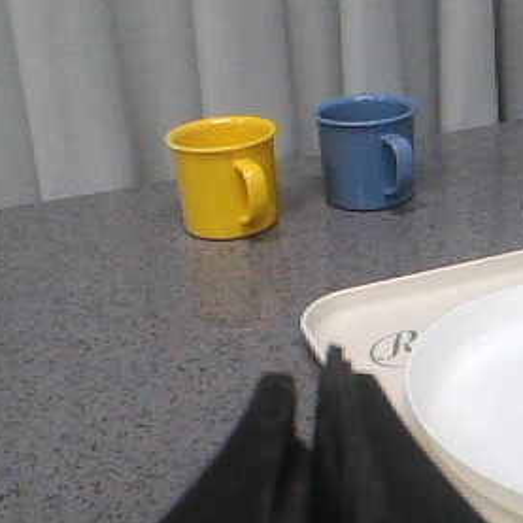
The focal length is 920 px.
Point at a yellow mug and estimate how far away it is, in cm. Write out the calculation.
Pixel: (221, 151)
Endpoints: (179, 178), (275, 176)
Apparent span = sqrt((275 - 179)^2 + (178 - 176)^2) = 96 px
Physical span ≈ 6.6 cm
Distance from the camera = focal length * physical span / apparent span = 920 * 6.6 / 96 = 63.2 cm
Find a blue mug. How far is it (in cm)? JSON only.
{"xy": [365, 129], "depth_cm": 63.5}
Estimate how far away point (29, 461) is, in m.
0.415
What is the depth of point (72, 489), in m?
0.393
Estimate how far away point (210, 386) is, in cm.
46.1
